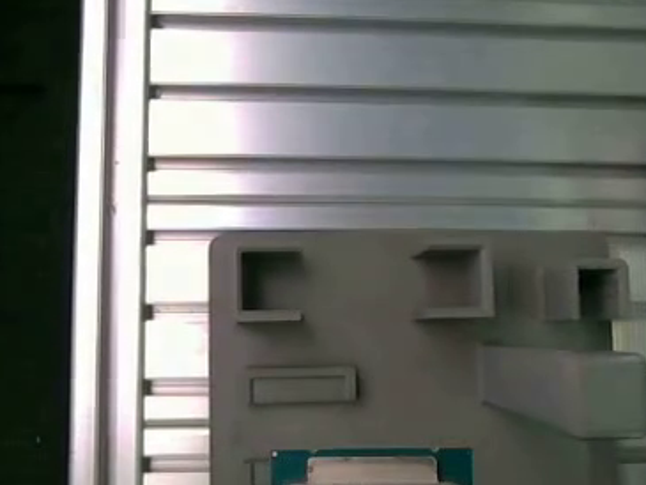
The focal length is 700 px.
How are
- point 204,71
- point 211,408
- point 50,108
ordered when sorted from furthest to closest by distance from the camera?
1. point 50,108
2. point 204,71
3. point 211,408

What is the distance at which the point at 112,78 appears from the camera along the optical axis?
38.7cm

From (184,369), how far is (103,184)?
108 millimetres

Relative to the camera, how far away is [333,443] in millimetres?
362

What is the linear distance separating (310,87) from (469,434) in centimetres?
20.7

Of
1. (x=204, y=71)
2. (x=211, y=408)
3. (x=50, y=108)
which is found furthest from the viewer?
(x=50, y=108)

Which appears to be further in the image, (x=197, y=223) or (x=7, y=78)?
(x=7, y=78)

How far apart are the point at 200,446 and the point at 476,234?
0.186 metres

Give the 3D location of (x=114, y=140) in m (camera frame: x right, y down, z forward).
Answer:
(-0.113, -0.055, 0.384)

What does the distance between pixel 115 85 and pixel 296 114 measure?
0.326 ft

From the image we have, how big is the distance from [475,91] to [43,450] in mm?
1025

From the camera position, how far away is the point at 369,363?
36.9cm

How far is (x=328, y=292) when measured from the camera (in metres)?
0.373

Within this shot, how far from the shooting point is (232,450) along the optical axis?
35.8 centimetres

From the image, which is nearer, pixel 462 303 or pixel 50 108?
pixel 462 303

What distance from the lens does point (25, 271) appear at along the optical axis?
118.3cm

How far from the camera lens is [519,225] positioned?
0.389 meters

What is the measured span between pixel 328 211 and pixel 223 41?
0.110m

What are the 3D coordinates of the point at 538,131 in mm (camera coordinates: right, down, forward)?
(121, -62, 395)

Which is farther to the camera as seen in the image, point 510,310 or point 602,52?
point 602,52

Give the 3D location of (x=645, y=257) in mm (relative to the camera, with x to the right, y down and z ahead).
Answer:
(181, 8, 391)

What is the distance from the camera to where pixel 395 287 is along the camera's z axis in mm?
374

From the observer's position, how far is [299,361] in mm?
367
